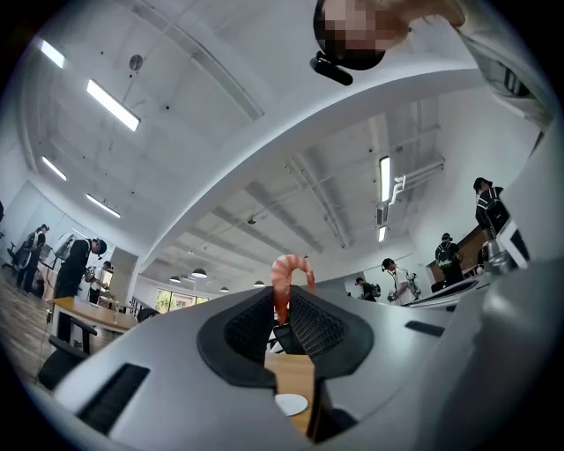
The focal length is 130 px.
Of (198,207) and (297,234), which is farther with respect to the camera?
(297,234)

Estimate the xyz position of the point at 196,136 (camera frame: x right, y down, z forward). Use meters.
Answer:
(-1.485, -1.528, 1.879)

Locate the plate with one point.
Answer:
(291, 404)

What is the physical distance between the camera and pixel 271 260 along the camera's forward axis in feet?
22.06

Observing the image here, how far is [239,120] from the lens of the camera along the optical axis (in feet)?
5.82

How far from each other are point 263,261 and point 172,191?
4.99 meters

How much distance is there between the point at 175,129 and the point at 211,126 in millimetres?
707

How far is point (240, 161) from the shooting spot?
982 mm

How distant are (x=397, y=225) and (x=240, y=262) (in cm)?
700.8

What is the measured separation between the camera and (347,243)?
5.20 m

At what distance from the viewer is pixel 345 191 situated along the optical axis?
3.03 m

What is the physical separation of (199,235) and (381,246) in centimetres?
711.8

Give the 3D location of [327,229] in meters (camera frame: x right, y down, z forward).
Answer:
(1.661, 0.228, 4.608)

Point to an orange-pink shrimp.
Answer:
(286, 281)

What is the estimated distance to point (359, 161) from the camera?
92.18 inches

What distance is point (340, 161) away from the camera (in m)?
2.37

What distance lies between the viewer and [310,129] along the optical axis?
2.632 ft

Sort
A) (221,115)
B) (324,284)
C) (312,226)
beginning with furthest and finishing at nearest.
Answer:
(324,284), (312,226), (221,115)

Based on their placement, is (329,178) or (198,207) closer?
(198,207)
